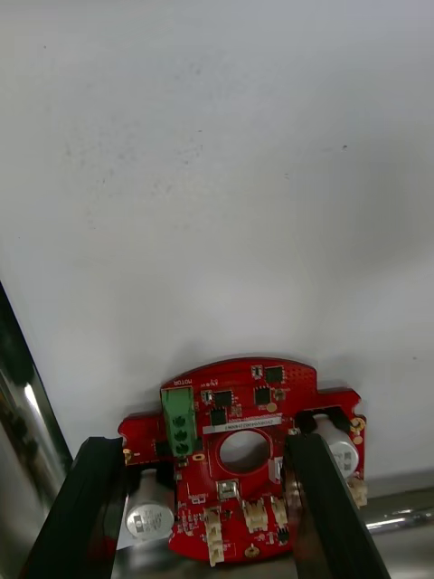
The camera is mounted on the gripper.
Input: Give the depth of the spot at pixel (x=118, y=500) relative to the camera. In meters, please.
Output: 0.091 m
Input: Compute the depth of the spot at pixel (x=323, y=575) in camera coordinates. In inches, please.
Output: 2.6 in
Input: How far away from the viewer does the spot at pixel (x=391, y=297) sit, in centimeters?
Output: 11.6 cm
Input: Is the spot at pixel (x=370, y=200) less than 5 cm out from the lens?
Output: no
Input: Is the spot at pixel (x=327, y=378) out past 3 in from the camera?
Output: yes
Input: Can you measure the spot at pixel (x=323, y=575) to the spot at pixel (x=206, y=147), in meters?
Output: 0.098 m
